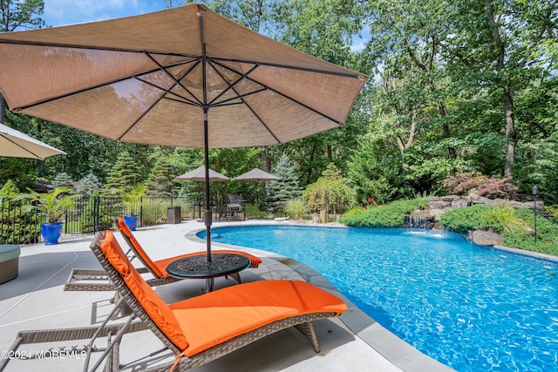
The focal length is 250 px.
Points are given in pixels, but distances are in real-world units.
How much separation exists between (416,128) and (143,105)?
609 inches

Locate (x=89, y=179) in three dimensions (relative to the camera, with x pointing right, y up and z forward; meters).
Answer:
(-14.41, 0.46, 19.08)

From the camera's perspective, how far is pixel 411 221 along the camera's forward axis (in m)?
10.5

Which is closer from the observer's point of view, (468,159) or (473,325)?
(473,325)

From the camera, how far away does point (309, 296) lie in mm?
2268

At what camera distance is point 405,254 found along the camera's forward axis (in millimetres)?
6574

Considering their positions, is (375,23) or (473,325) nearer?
(473,325)

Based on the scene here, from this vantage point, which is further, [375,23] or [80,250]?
[375,23]

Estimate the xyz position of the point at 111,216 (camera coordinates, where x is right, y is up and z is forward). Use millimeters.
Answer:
(-5829, -1060, 8719)

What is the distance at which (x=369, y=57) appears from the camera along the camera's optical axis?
14172mm

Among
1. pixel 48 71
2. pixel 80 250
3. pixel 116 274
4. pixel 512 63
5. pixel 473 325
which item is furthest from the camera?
pixel 512 63

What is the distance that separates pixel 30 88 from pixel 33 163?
2594 centimetres

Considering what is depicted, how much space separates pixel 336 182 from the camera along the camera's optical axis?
13.2 metres

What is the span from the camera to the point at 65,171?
2334 cm

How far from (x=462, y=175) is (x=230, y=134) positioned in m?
11.2

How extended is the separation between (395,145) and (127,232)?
67.8 feet

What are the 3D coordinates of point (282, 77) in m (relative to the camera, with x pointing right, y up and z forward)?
(0.04, 1.24, 2.86)

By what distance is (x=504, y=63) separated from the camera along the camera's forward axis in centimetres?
1118

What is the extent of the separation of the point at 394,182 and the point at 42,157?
46.0 feet

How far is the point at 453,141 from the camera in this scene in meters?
11.8

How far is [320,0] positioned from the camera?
637 inches

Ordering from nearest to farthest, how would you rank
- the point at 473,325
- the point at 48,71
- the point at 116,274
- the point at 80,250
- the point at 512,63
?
the point at 116,274 → the point at 48,71 → the point at 473,325 → the point at 80,250 → the point at 512,63

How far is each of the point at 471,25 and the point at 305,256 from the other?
1179 centimetres
